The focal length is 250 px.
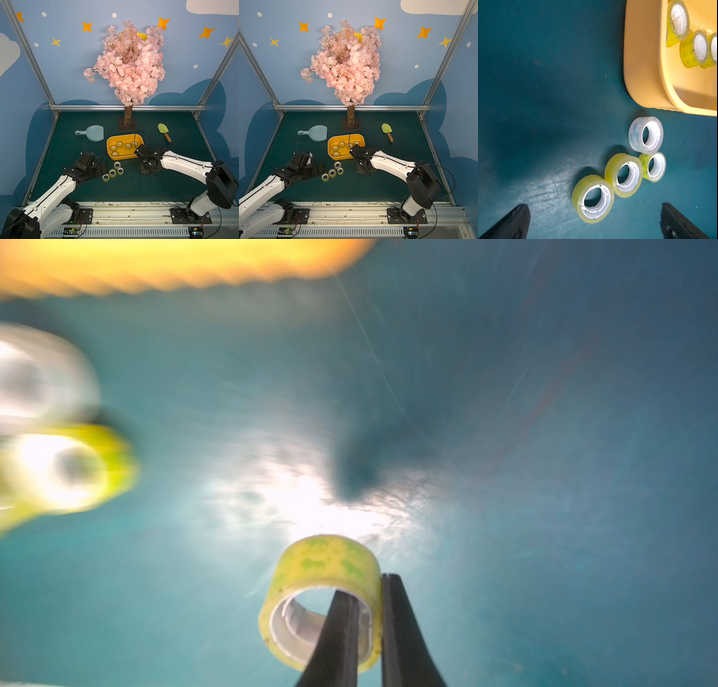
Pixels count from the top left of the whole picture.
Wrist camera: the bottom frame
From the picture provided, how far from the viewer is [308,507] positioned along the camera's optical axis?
0.139 metres

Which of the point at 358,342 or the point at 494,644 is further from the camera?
the point at 494,644

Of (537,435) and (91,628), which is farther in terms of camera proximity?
(91,628)

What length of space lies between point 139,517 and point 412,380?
0.164 metres

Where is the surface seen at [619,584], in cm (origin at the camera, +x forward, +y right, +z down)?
(15.1, 15.8, 7.2)

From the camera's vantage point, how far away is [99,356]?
0.120 metres

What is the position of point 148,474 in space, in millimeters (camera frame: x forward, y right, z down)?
(135, -112, 9)

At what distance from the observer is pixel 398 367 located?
121 mm

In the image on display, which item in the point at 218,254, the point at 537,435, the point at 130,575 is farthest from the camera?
the point at 130,575

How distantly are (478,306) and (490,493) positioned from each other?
8.7 centimetres

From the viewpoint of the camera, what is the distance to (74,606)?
0.510 ft

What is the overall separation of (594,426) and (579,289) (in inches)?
2.42

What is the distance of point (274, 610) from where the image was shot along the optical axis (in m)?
0.084

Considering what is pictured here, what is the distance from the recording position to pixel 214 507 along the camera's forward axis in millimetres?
139

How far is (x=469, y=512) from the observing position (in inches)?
5.50

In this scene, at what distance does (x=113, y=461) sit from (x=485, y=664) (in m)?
0.245

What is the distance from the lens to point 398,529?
14.2cm
